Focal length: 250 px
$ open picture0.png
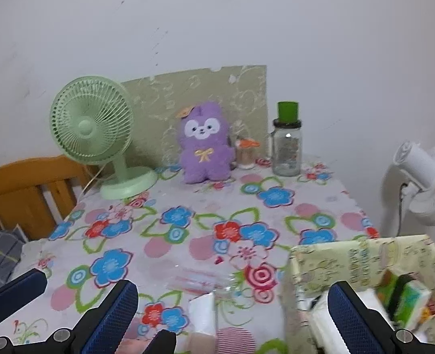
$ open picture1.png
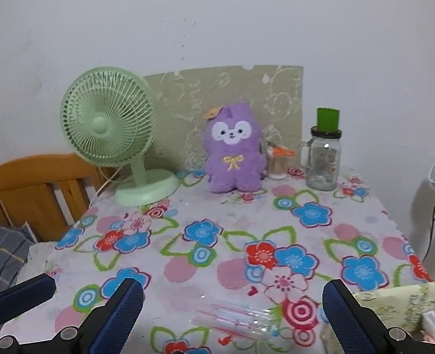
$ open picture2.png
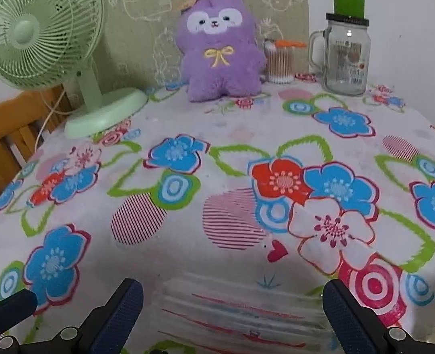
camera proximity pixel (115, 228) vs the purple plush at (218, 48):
Pixel (115, 228)
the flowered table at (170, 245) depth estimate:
0.178 meters
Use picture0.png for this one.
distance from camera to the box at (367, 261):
0.242 meters
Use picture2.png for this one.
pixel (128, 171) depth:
0.264 meters
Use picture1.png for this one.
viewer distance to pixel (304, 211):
0.469 meters
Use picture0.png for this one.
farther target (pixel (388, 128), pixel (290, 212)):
Pixel (388, 128)
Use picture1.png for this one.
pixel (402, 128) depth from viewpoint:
0.576 meters
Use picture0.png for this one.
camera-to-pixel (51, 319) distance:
0.279 meters
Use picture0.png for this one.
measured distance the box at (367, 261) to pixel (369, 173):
0.630 meters
